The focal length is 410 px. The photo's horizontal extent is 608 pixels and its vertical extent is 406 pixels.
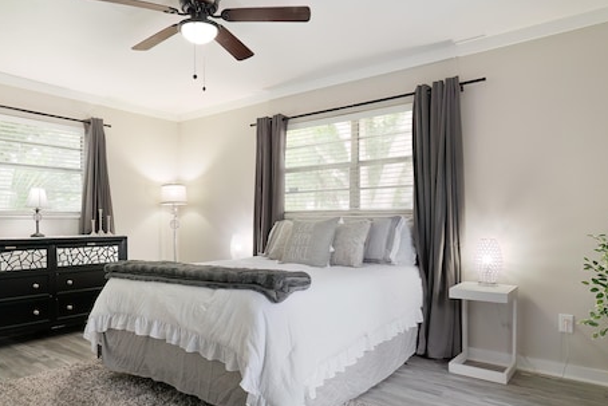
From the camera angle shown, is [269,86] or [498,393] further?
[269,86]

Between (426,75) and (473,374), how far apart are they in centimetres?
253

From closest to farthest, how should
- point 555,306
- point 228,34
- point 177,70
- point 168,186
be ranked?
point 228,34, point 555,306, point 177,70, point 168,186

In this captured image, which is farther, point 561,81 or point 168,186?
point 168,186

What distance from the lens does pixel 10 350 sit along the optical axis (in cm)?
335

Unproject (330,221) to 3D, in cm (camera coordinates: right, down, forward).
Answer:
(21, 17, 357)

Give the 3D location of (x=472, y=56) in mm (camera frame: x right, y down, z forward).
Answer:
(1376, -1201, 3691)

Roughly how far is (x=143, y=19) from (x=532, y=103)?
2993 millimetres

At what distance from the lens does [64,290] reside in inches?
150

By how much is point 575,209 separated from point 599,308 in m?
0.74

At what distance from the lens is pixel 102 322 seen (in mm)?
2705

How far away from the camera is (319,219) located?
4.39 m

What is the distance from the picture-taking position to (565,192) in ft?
10.6

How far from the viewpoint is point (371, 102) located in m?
4.15

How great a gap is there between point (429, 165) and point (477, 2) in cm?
124

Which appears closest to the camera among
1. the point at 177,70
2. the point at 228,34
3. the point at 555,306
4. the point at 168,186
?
the point at 228,34

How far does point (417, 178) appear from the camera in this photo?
3.74 m

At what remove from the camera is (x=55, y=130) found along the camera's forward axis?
4.39 m

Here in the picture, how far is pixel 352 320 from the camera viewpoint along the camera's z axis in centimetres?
248

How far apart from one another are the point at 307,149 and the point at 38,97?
2962 mm

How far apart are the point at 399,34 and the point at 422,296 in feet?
7.04

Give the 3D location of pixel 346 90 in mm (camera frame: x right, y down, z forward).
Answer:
(406, -1129, 4338)
